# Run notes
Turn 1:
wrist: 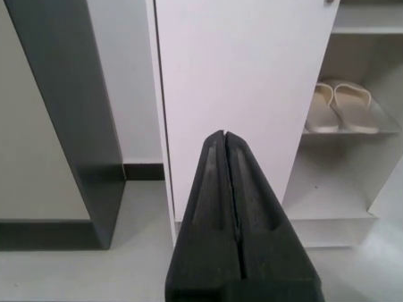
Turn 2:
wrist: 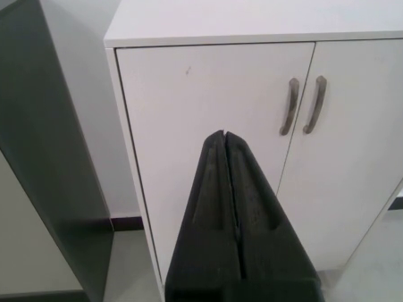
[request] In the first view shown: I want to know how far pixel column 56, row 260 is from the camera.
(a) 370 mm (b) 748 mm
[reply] (b)
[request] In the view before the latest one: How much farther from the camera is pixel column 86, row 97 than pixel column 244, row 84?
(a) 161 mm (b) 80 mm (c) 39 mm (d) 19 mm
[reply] (a)
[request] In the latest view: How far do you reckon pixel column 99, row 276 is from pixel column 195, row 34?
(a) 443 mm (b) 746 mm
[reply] (b)
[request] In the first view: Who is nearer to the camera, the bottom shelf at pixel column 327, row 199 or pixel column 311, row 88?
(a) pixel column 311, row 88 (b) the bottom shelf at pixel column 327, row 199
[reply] (a)
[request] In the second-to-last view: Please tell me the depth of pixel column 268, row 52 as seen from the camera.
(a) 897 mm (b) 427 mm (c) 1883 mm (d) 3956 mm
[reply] (b)
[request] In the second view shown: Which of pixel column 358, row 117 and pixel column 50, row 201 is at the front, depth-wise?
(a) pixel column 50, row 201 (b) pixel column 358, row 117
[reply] (b)
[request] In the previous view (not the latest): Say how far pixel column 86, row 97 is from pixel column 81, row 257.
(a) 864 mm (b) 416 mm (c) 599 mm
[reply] (b)
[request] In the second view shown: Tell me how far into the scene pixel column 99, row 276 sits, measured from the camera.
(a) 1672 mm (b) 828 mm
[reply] (b)
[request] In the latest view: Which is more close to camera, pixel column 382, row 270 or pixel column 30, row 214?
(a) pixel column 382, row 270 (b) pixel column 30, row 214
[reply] (b)
